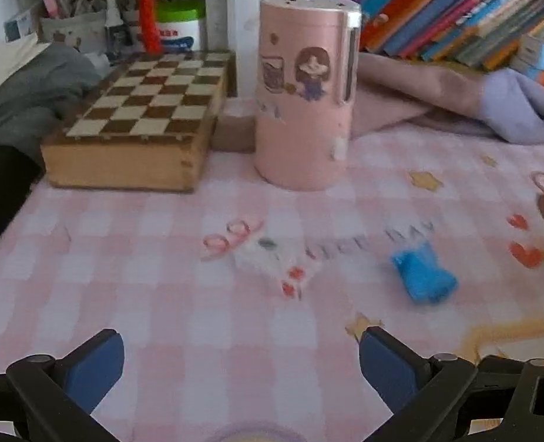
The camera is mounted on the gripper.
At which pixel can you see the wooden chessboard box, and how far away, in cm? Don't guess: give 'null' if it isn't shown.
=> x=148, y=123, 38.8 cm
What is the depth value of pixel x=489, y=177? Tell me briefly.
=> Looks like 43.6 cm.
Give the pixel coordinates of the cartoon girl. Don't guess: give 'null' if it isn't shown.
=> x=313, y=70
